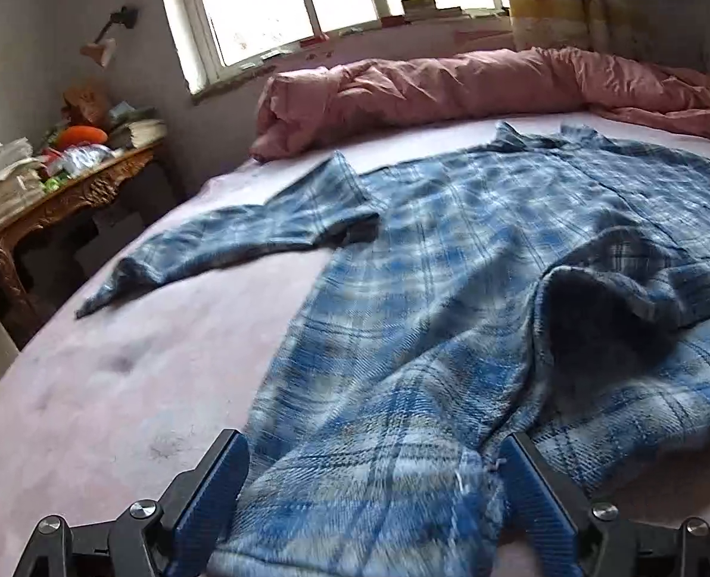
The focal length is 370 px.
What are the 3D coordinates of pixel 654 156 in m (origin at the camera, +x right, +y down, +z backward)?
(0.444, -0.220, -0.390)

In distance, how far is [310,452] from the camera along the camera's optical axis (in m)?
0.105

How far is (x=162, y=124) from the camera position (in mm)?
1225

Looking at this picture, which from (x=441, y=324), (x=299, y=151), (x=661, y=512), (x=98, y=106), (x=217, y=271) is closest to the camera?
(x=661, y=512)

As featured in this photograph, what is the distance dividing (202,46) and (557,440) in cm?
172.6

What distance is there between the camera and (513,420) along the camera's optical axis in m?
0.112

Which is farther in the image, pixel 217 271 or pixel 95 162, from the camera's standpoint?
pixel 95 162

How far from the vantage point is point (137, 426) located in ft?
0.559

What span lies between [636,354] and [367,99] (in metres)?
0.892

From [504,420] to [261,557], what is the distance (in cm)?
8.9

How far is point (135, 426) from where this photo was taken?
172 mm

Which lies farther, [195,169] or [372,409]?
[195,169]

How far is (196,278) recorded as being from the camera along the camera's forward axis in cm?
33.5

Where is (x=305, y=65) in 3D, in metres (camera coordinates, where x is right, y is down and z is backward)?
(-0.180, -0.797, -1.118)

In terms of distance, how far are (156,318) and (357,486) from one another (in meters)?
0.264

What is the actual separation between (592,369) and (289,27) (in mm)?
1560

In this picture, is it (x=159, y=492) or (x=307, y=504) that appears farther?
(x=159, y=492)

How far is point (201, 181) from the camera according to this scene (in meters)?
1.345

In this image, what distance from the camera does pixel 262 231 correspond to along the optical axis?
0.385 meters

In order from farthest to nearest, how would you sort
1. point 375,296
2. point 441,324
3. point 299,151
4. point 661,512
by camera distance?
point 299,151
point 375,296
point 441,324
point 661,512

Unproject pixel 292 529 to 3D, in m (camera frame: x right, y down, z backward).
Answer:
(-0.017, 0.061, -0.079)

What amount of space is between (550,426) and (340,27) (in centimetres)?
149.7

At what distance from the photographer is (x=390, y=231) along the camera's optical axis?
31.0 cm
